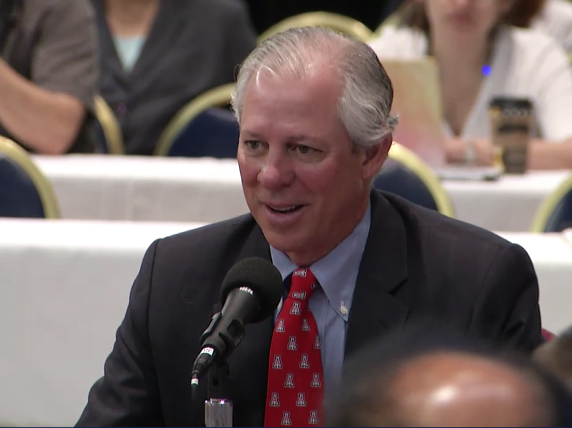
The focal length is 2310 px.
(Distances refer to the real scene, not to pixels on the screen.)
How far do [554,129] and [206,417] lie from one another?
528 centimetres

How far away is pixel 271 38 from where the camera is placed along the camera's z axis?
3.49 m

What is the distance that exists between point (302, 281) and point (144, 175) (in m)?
3.64

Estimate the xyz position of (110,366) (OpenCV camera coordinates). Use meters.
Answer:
(-0.27, 0.24, 3.57)

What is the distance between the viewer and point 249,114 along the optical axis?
3.40 meters

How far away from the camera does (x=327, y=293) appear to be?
11.4ft

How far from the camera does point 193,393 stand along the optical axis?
2711 millimetres

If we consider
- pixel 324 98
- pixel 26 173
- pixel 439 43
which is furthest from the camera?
pixel 439 43

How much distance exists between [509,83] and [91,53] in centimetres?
146

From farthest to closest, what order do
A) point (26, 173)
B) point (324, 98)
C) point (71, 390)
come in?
1. point (26, 173)
2. point (71, 390)
3. point (324, 98)

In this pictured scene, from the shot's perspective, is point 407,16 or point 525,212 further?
point 407,16

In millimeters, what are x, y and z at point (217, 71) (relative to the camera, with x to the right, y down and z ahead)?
(-276, -578, 9329)

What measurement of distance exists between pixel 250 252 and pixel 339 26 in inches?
325

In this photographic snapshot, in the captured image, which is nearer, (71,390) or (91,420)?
(91,420)

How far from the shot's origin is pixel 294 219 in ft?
11.2

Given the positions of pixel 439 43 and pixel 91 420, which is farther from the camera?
pixel 439 43

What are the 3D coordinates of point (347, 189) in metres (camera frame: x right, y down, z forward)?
(0.09, -0.04, 3.48)

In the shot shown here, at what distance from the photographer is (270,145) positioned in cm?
339

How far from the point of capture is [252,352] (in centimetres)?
340

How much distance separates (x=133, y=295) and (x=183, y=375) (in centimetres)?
20

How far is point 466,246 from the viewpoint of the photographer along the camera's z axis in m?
3.51

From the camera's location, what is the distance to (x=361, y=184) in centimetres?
354

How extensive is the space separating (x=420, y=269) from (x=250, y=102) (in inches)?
14.9
